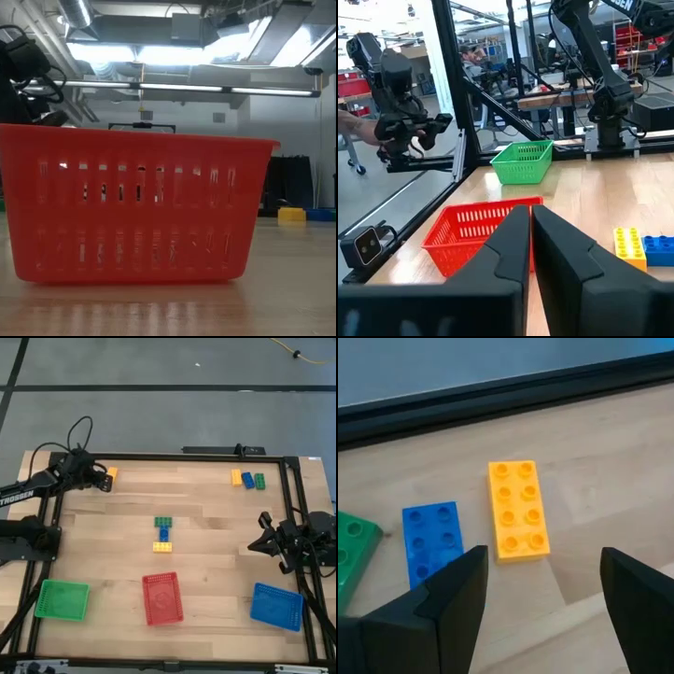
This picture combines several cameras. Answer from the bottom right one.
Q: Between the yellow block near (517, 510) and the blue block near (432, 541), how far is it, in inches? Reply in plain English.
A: Straight-line distance, the blue block near (432, 541) to the yellow block near (517, 510): 2.2 in.
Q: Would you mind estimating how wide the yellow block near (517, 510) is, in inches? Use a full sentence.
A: Edge to edge, the yellow block near (517, 510) spans 1.3 in.
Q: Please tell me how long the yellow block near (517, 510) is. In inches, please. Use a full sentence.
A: The true length of the yellow block near (517, 510), not its pixel size, is 2.6 in.
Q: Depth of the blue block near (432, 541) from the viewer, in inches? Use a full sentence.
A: From the viewpoint of this photo, the blue block near (432, 541) is 6.8 in away.
